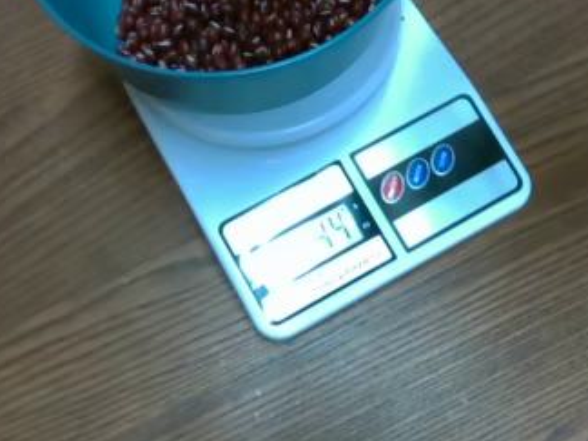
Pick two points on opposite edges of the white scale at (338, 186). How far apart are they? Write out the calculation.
True size ≈ 15.1 cm
Edges: (198, 218), (464, 73)
Size in the image = sqrt((464 - 198)^2 + (218 - 73)^2) = 303 px
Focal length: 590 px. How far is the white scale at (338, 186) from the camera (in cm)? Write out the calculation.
Depth = focal length * true size / size in the image = 590 * 15.1 / 303 = 29.4 cm
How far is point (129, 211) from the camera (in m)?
0.31
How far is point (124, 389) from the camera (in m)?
0.28
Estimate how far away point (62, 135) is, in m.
0.32
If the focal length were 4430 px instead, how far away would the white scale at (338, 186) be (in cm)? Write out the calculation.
Depth = focal length * true size / size in the image = 4430 * 15.1 / 303 = 220.8 cm
